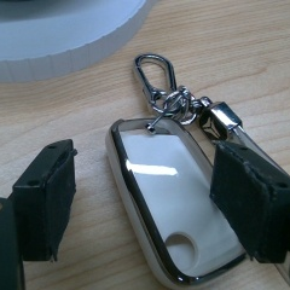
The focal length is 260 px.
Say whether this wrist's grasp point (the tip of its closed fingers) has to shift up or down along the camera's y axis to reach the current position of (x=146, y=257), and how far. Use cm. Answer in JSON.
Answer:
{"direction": "down", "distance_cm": 3.4}

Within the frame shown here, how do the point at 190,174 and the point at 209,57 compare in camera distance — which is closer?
the point at 190,174

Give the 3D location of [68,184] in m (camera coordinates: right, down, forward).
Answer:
(-0.025, 0.013, 0.084)

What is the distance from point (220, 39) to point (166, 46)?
0.036 metres

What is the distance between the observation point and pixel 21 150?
0.114 m

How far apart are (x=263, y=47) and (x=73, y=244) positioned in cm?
15.6

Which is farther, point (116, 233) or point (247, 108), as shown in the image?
point (247, 108)

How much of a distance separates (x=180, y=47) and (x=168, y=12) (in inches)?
1.21

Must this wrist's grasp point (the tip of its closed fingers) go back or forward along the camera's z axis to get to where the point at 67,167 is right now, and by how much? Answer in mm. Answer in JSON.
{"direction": "back", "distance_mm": 33}

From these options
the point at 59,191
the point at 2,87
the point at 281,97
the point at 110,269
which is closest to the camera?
the point at 59,191

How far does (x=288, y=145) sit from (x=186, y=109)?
56 millimetres

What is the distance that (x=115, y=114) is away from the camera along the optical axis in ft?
0.427

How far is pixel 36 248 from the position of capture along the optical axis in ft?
0.217

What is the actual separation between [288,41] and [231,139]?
0.097m

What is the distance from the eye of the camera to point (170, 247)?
9.5cm

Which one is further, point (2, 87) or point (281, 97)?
point (281, 97)

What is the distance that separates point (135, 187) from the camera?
0.331ft

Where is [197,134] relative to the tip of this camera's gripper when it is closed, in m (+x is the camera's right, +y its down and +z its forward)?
(0.027, -0.013, 0.018)

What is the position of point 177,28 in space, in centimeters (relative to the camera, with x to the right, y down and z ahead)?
(1.9, -7.2, 16.5)

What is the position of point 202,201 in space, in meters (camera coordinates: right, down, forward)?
(0.022, 0.022, 0.105)

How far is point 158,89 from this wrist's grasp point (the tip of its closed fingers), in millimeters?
43

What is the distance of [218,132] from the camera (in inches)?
4.87

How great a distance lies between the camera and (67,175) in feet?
0.268

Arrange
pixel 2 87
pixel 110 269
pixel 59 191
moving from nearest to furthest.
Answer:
pixel 59 191 < pixel 110 269 < pixel 2 87

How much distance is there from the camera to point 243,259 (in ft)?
0.317

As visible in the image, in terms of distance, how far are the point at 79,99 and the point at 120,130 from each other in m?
0.035

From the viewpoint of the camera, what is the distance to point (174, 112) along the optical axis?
12.3cm
